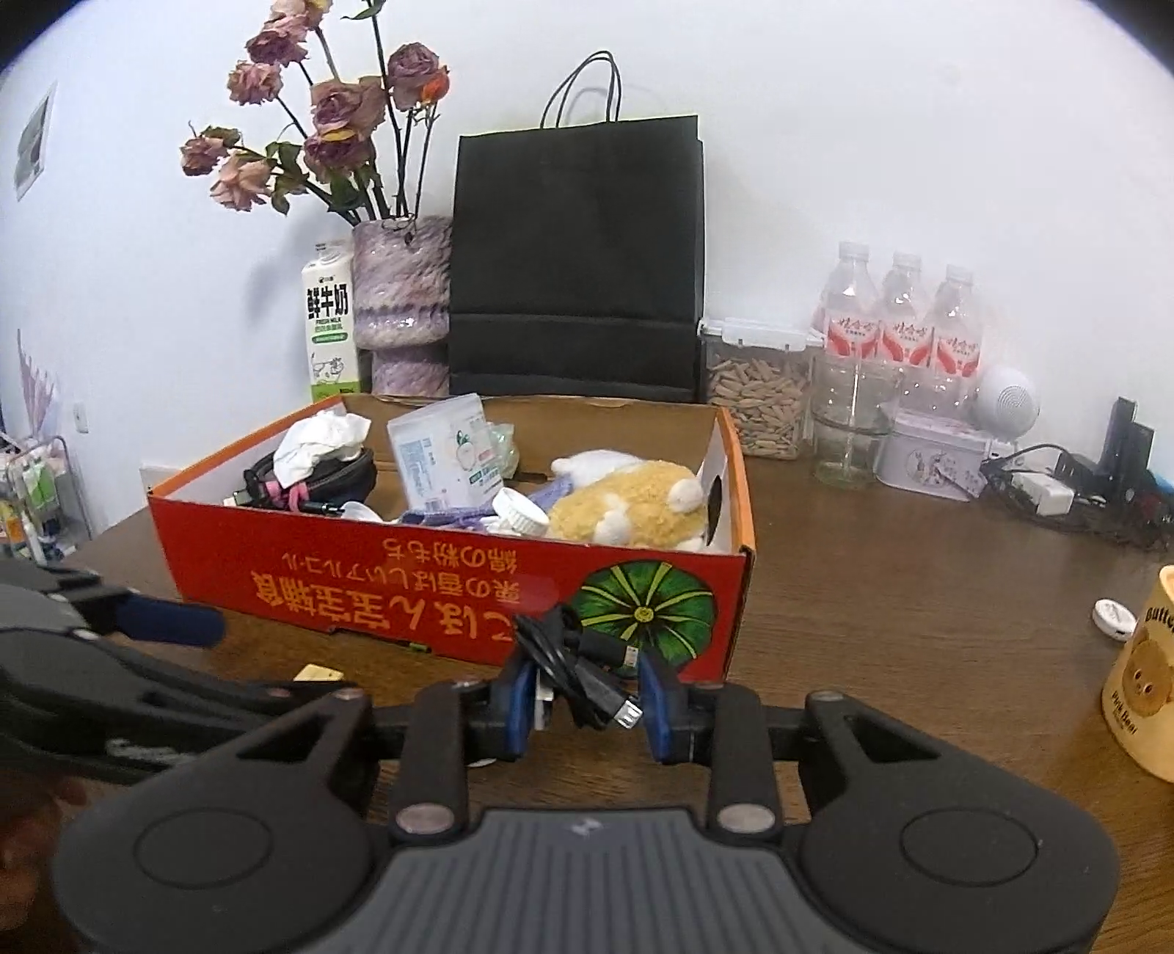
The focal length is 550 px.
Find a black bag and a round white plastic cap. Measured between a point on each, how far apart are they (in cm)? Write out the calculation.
Black bag: at (577, 276), depth ~ 48.0 cm
Round white plastic cap: at (515, 508), depth ~ 26.3 cm
Offset in the image plane ~ 23.2 cm
Depth offset = 48.0 - 26.3 = 21.7 cm
Total distance = sqrt(offset in the image plane**2 + depth offset**2) = sqrt(23.2**2 + 21.7**2) = 31.8 cm
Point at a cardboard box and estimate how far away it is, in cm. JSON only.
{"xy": [442, 591], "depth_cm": 22.4}
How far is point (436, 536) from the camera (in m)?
0.21
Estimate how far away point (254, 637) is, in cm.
25.0
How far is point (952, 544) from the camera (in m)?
0.35
